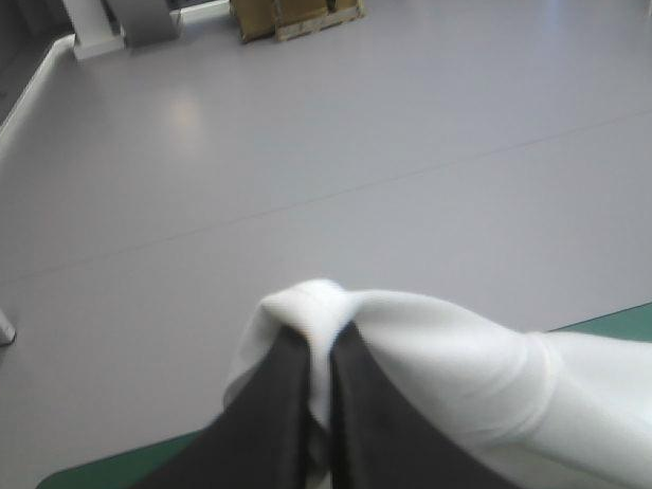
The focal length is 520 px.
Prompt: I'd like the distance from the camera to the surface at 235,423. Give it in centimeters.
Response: ~7.8 centimeters

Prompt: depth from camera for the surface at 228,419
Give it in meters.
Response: ~0.080 meters

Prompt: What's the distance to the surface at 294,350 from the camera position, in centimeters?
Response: ~10.0 centimeters

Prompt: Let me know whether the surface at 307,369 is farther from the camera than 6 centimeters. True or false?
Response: true

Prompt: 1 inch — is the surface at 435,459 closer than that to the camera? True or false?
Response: false

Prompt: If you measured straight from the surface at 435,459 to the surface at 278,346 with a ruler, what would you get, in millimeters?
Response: ~42 millimeters

